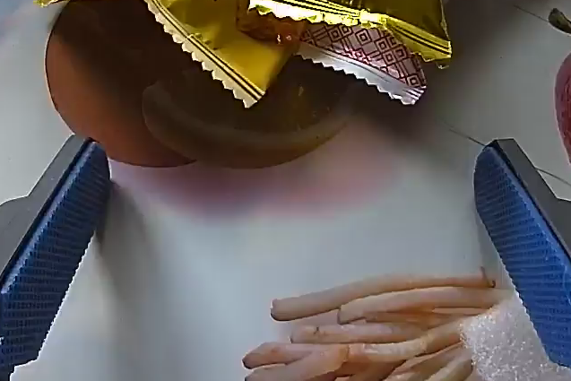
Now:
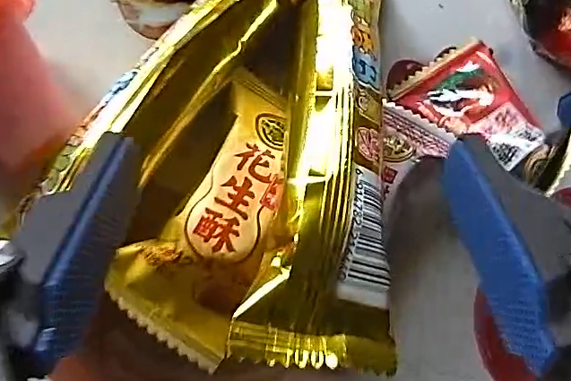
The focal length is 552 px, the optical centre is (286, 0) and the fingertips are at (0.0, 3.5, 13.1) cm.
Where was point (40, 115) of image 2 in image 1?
out of view
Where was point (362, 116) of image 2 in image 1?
out of view
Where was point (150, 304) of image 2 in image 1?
[192, 28]
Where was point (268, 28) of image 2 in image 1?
out of view
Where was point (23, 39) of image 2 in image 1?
out of view
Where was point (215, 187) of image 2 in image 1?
out of view
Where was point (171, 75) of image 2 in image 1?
out of view
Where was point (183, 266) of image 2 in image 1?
out of view
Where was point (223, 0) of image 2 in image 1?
out of view
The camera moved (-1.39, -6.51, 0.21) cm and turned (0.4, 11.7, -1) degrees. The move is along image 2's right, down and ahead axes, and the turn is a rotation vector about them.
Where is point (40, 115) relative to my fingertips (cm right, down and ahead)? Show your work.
Same point in image 1: out of view, so can't triangulate
Depth by eye ≈ 12.8 cm
Right of the camera ≈ -6.2 cm
Down from the camera ≈ 2.9 cm
Offset = (right, down, depth) - fingertips = (-6.2, 2.9, 12.8) - (0.0, 3.5, 13.1) = (-6.2, -0.6, -0.3) cm
Would the fingertips close on that exact spot? no
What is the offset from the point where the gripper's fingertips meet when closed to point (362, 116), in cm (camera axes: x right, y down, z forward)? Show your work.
Same point in image 1: out of view, so can't triangulate
Depth by eye ≈ 13.2 cm
Right of the camera ≈ 1.9 cm
Down from the camera ≈ 2.9 cm
Offset = (right, down, depth) - fingertips = (1.9, 2.9, 13.2) - (0.0, 3.5, 13.1) = (1.9, -0.6, 0.1) cm
Would the fingertips close on that exact spot? yes
